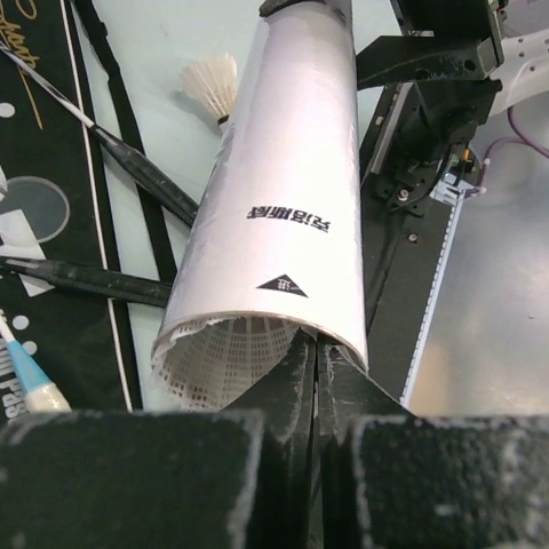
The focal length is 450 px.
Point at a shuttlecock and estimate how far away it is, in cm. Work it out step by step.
Pixel: (211, 77)
Endpoints: (200, 102), (236, 67)
Size in the image = √((236 - 200)² + (102 - 67)²) = 50 px
Real size ≈ 5.5 cm
Depth = focal length × real size / size in the image = 450 × 5.5 / 50 = 49.5 cm
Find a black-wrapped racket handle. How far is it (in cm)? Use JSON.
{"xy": [150, 177], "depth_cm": 45.1}
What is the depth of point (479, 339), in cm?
54.0
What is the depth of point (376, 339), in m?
0.495
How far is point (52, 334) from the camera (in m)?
0.394
